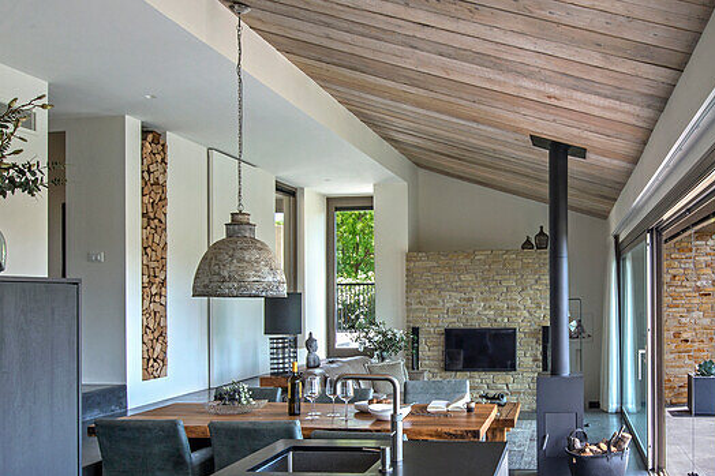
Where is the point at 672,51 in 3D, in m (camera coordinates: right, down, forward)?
(1.15, -0.69, 2.56)

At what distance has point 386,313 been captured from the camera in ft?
29.4

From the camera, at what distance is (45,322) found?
353cm

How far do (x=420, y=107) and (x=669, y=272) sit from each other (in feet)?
7.20

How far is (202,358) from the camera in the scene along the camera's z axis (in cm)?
696

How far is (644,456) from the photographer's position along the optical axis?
19.2 feet

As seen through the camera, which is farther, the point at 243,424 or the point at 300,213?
the point at 300,213

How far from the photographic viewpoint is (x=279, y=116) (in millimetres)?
5860

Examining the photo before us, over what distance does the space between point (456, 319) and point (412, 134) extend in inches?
104

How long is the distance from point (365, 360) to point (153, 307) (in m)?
2.02

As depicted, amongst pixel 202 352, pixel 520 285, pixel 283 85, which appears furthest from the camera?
pixel 520 285

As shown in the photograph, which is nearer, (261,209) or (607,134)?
(607,134)

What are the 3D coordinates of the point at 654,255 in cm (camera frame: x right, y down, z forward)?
(228, 12, 527)

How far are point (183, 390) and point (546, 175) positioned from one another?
12.7 feet

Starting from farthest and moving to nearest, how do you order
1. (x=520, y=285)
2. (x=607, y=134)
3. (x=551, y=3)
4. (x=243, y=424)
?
(x=520, y=285), (x=607, y=134), (x=243, y=424), (x=551, y=3)

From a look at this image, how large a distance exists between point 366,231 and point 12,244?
6144mm

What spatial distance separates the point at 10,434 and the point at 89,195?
2.89 metres

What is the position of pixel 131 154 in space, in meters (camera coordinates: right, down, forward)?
(-1.62, -0.59, 5.91)

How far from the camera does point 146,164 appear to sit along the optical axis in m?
6.40

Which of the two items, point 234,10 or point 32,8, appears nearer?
point 32,8

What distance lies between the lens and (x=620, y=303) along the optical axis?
7.64m

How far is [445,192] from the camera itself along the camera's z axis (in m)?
9.71

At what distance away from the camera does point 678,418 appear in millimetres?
5499
